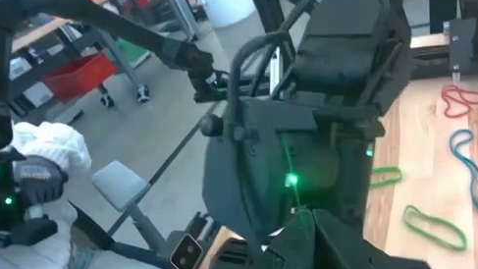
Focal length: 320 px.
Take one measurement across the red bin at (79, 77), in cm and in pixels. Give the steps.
Real size ≈ 65.6 cm
Edge pixels: (53, 93), (108, 58)
Size in pixels = √((108 − 53)² + (93 − 58)²) = 65 px
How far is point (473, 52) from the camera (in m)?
0.54
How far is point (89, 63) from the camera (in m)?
2.94
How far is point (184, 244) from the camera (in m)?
0.40
